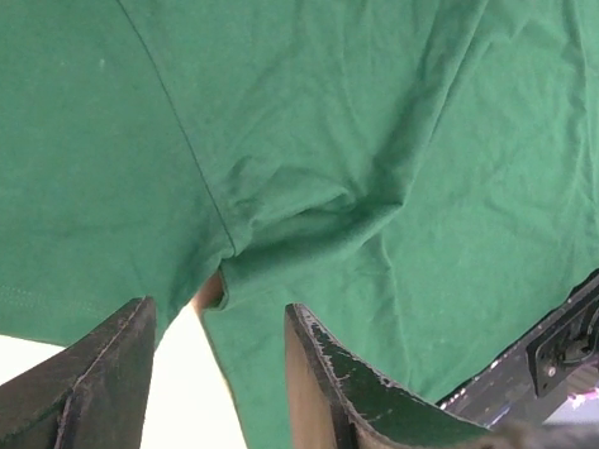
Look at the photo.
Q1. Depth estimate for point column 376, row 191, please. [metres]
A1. 0.356 metres

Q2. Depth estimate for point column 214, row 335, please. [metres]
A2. 0.329 metres

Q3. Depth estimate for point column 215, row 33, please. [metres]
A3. 0.277 metres

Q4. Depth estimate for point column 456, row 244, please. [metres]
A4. 0.442 metres

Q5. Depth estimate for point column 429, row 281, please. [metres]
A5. 0.435 metres

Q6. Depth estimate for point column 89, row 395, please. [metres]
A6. 0.081 metres

